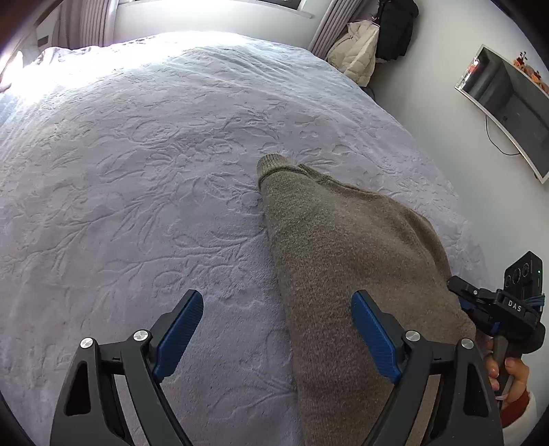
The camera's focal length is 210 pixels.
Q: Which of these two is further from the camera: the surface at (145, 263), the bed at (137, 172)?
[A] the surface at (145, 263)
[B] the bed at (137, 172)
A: B
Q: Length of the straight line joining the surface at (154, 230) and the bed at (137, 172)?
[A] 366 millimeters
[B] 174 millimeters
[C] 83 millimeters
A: C
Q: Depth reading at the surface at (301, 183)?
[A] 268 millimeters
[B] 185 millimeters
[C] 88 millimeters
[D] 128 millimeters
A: B
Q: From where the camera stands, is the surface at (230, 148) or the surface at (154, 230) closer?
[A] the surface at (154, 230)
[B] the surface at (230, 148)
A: A
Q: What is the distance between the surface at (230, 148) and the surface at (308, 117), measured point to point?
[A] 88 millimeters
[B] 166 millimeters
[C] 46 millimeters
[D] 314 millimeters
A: B
